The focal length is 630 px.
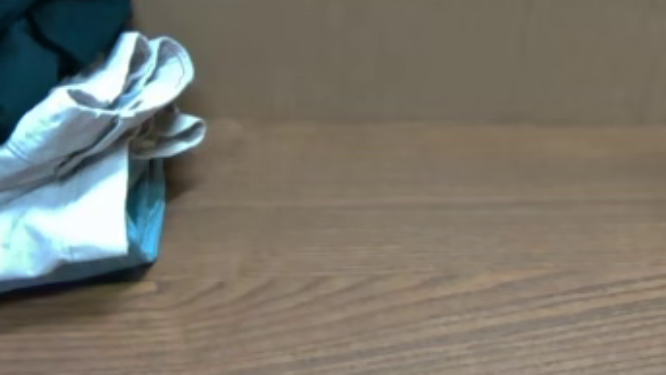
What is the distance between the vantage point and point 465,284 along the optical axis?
0.394 m

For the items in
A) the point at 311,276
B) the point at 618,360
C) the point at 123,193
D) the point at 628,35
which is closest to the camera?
the point at 618,360

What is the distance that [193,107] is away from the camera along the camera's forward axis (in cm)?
61.1

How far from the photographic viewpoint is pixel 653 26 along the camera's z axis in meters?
0.569

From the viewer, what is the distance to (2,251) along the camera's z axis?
34.7 cm

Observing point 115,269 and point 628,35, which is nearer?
point 115,269

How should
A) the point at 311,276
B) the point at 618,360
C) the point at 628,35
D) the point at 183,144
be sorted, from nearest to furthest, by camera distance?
the point at 618,360
the point at 311,276
the point at 183,144
the point at 628,35

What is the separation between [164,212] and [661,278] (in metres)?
0.346

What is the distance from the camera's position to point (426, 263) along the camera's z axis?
1.365 feet

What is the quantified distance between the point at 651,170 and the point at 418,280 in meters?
0.276

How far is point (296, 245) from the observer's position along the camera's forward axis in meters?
0.437

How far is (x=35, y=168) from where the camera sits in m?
0.346

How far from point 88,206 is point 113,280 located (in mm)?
65

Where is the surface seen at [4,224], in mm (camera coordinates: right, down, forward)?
(-166, 19, 352)

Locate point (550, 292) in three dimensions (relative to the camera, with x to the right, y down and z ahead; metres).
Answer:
(0.139, 0.067, 0.386)

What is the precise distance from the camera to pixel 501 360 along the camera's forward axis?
0.336m

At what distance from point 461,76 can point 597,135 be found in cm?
14.9

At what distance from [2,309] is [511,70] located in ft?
1.477

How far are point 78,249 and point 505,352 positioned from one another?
0.233 m

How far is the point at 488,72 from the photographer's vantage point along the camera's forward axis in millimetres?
594

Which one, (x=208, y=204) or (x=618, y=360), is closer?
(x=618, y=360)

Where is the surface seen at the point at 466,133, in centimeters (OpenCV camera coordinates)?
(13.0, -5.3, 60.0)

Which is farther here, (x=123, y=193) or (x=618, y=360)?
(x=123, y=193)
